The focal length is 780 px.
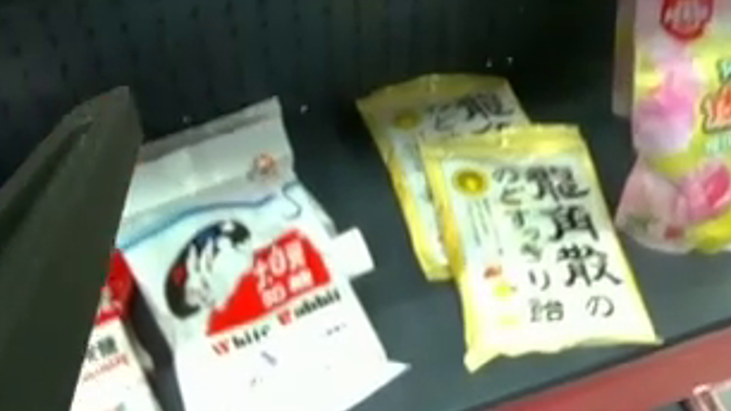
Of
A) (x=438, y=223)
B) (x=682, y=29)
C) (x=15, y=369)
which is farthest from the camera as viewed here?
(x=438, y=223)

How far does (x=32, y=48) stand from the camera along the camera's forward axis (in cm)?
53.6

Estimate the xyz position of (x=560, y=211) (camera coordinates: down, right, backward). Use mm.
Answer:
(4, 142, -571)

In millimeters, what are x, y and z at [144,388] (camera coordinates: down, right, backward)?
(109, -133, -482)

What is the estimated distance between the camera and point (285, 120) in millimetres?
654

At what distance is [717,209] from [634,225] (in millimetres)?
60

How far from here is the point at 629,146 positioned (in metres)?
0.633

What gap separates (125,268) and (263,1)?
21.2 centimetres

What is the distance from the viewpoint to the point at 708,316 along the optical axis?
0.550m

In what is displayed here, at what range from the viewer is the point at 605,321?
0.527m

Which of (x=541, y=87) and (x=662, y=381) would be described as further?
(x=541, y=87)

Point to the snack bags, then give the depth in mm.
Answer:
[543,240], 553 mm

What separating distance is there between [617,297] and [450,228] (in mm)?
124

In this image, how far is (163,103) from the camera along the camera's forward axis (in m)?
0.605

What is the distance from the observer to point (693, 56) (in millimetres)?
480

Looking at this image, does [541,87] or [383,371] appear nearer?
[383,371]

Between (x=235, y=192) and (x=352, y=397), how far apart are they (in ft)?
0.527

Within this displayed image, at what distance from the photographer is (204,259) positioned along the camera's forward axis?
518mm
